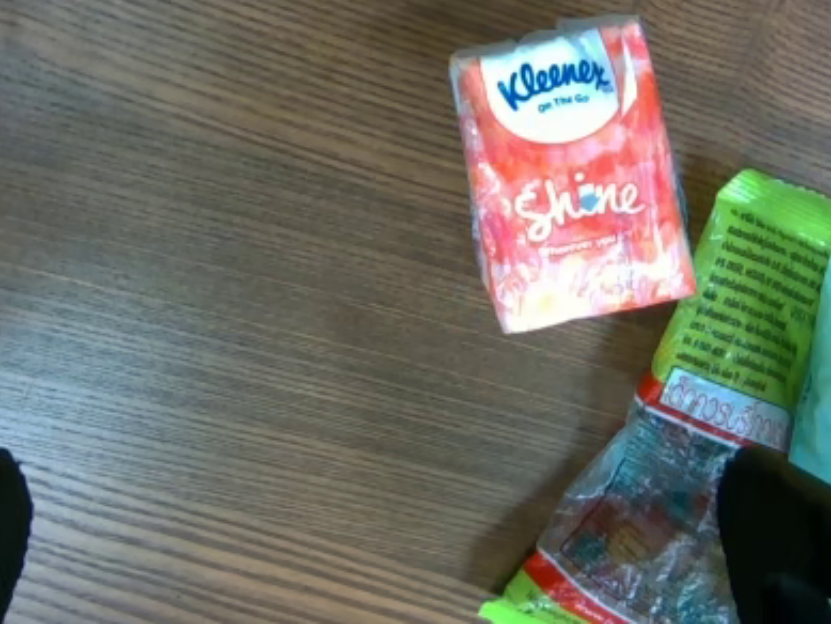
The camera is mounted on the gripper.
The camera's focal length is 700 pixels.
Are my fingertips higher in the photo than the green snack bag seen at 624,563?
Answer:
Yes.
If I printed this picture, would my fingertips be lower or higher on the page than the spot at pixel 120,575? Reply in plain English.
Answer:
In the picture, the fingertips appear higher than the spot at pixel 120,575.
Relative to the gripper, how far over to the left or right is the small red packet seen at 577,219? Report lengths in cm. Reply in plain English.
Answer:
For the fingers to line up with the small red packet seen at 577,219, the hand should shift 5.2 centimeters right.
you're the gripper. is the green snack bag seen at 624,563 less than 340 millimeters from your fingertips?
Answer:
yes
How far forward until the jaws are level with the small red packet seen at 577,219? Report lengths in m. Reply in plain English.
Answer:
In the gripper's forward direction, the gap from the tips to the small red packet seen at 577,219 measures 0.091 meters.
